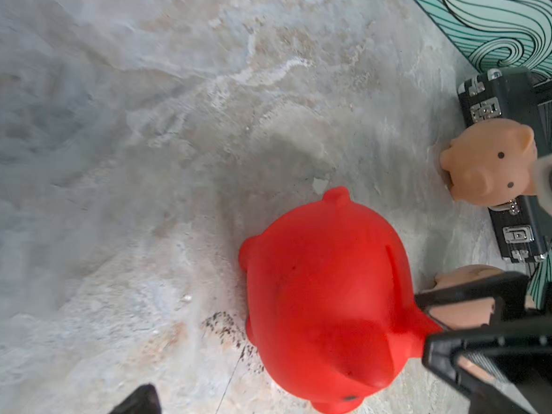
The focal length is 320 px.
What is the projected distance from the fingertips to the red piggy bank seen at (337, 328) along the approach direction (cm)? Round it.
6 cm
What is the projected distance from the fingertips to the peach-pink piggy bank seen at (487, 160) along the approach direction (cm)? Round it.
31 cm
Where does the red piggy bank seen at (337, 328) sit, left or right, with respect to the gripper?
right
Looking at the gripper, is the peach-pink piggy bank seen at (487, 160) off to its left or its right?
right
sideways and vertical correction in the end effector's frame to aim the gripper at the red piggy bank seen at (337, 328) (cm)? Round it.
right by 1 cm and down by 3 cm
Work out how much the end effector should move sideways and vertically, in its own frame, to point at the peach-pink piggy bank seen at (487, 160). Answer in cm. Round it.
right by 21 cm and down by 3 cm
